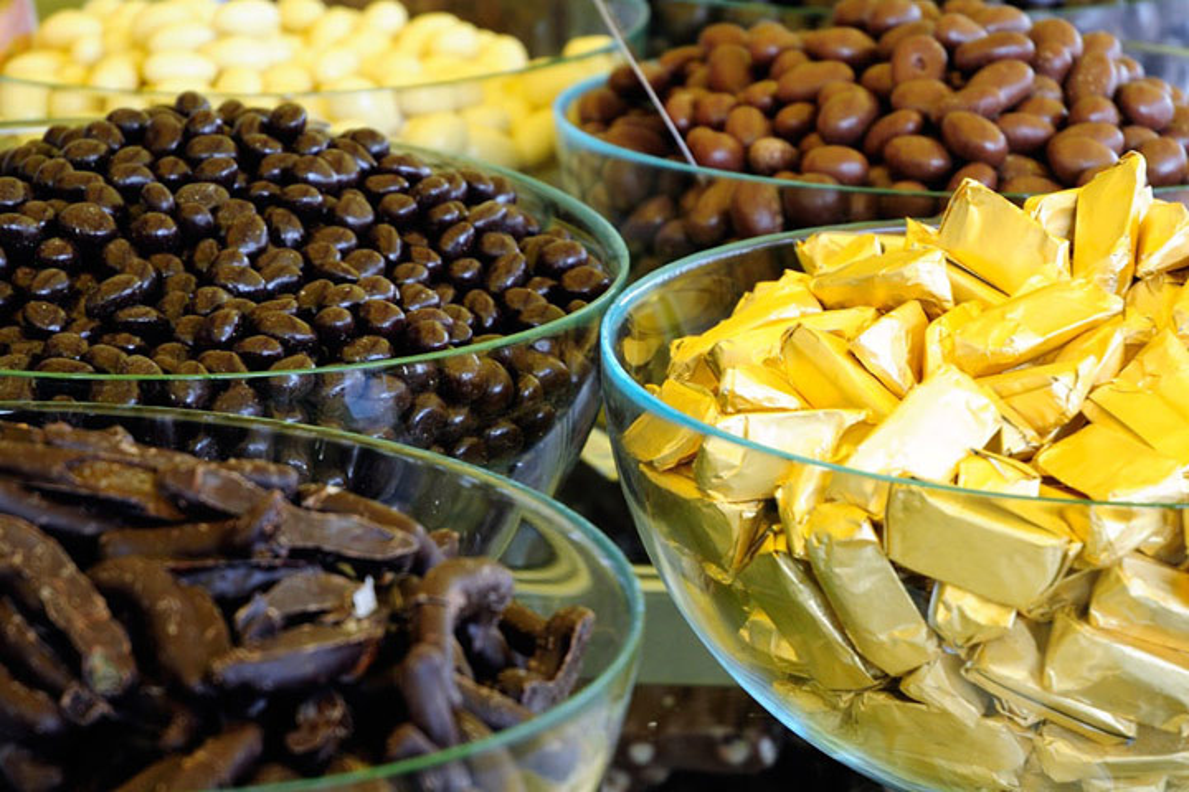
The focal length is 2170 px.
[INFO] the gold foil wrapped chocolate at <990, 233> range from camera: 534 mm
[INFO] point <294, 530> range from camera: 433 mm
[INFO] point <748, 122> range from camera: 676 mm
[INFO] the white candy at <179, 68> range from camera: 776 mm
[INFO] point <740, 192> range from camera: 641 mm
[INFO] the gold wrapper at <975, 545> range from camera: 455 mm
